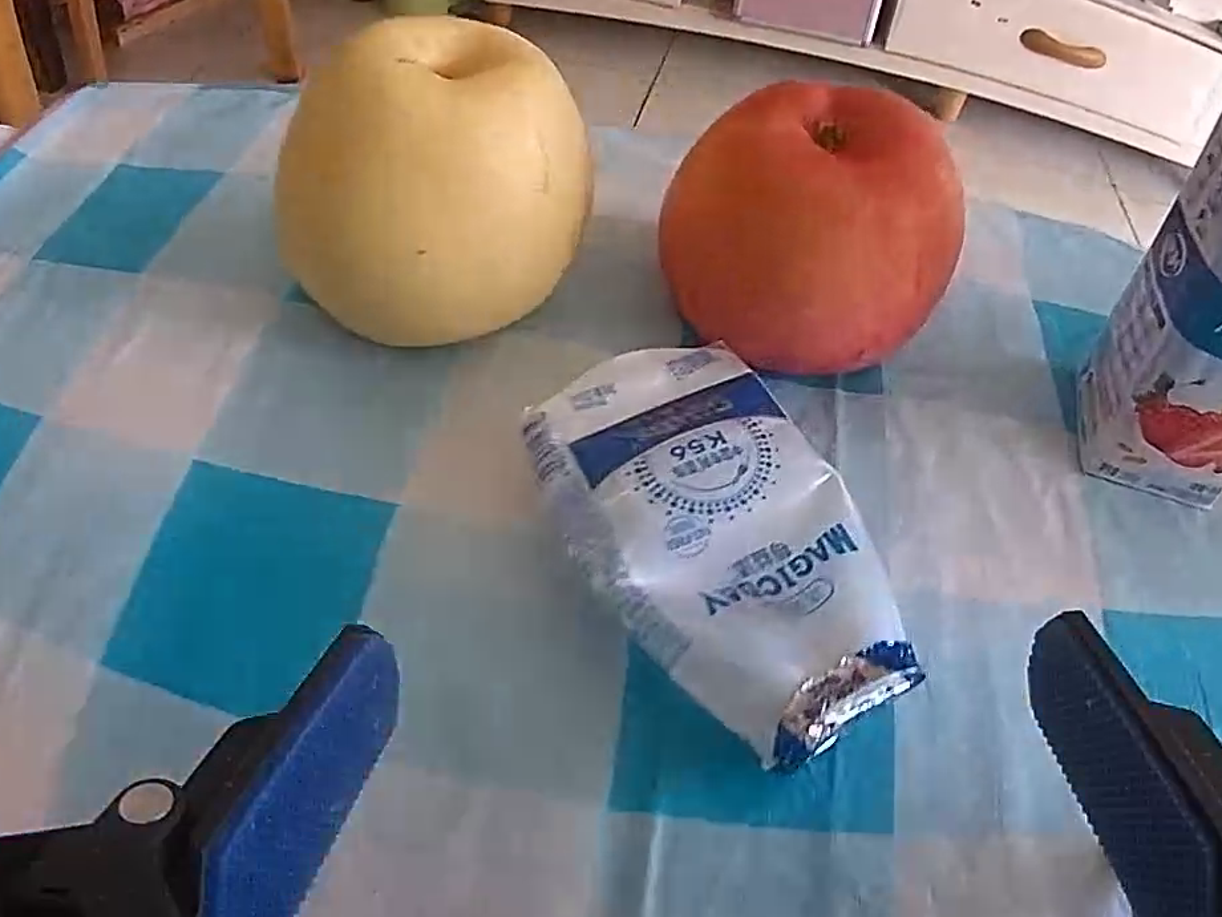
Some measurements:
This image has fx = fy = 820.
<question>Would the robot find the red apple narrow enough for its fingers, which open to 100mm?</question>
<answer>yes</answer>
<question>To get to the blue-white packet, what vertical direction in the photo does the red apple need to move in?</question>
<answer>down</answer>
